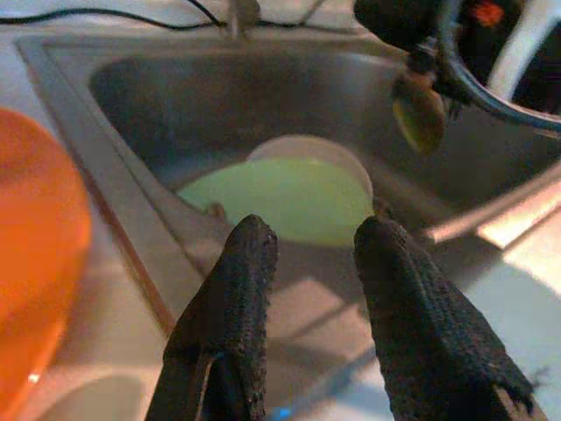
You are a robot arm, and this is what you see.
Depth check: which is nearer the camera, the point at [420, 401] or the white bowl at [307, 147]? The point at [420, 401].
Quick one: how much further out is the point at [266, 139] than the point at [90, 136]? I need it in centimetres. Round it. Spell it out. Thirty-four centimetres.
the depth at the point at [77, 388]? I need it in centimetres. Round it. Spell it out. Eleven centimetres.
